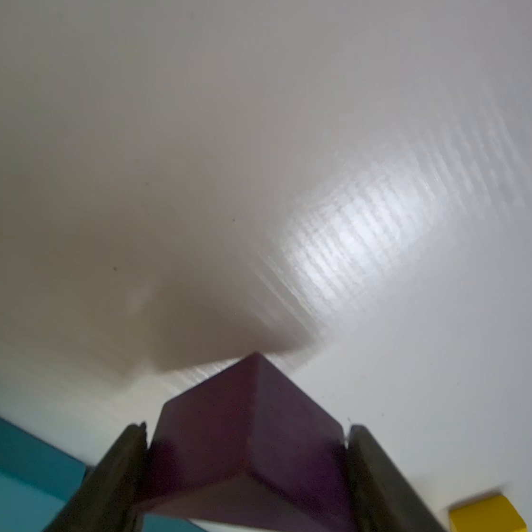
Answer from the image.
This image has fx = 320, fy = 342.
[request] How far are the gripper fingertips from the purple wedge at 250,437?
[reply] That's about 0.033 m.
